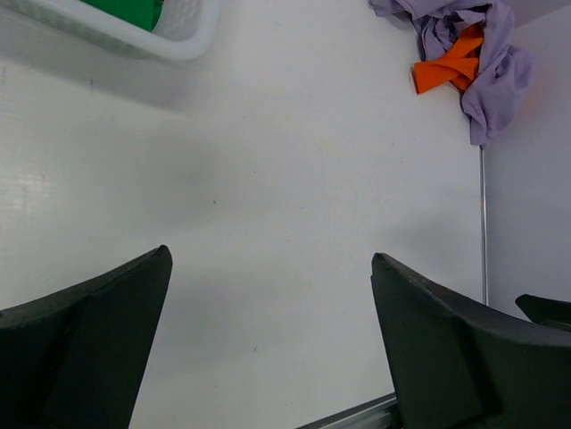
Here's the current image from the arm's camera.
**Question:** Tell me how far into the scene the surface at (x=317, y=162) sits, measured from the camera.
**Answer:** approximately 18.9 in

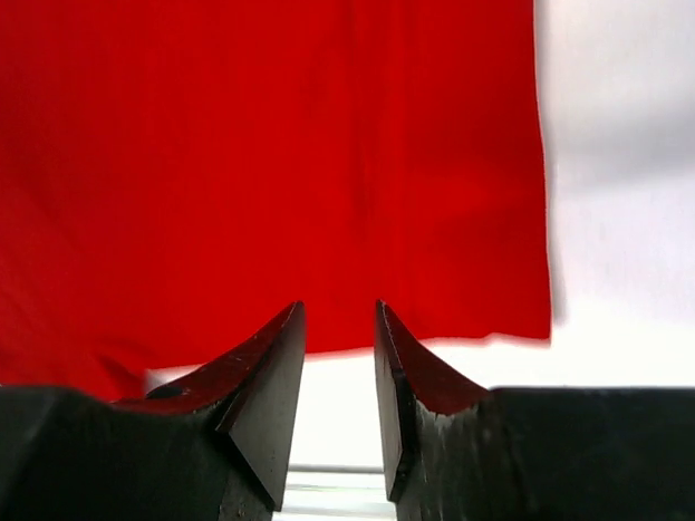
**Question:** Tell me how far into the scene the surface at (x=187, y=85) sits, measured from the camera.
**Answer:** approximately 8.9 in

